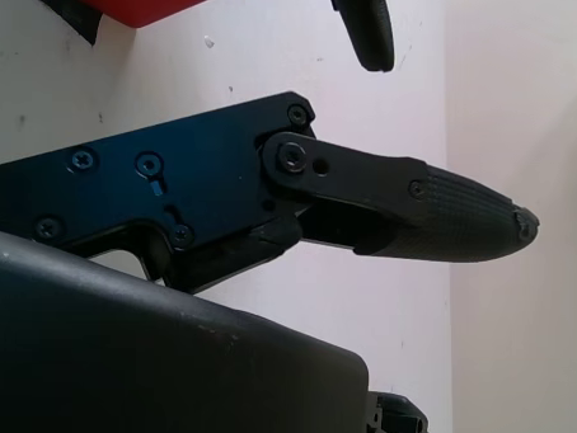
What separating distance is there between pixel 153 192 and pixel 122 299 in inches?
1.06

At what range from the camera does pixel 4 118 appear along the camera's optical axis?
0.169 meters

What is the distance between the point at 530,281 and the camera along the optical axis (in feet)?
2.442

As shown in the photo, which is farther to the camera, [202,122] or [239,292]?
[239,292]

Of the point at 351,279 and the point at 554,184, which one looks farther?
the point at 554,184

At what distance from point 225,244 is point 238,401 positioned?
2.9cm

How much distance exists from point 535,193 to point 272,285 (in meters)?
0.653

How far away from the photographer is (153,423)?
62 millimetres

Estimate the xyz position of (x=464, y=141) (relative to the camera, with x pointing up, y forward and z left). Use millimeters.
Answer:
(133, 874, -314)

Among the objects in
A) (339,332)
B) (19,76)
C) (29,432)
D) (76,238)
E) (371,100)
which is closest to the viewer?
(29,432)

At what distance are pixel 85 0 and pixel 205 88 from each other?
0.238 ft

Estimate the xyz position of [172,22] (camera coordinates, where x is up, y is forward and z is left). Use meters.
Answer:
(0.093, 0.248, 0.055)

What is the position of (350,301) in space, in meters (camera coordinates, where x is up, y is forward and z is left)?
(-0.067, 0.386, -0.048)

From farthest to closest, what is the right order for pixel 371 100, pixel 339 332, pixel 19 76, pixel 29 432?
pixel 371 100
pixel 339 332
pixel 19 76
pixel 29 432

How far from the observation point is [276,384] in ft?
0.245

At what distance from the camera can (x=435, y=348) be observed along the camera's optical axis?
562 millimetres

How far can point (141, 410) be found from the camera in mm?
61

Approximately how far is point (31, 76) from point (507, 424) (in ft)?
2.403

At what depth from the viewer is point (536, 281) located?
740 millimetres

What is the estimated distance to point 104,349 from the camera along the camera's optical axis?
0.059 metres

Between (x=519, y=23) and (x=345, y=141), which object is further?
(x=519, y=23)

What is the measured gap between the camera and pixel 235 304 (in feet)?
0.858

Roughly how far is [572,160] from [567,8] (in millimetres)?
322
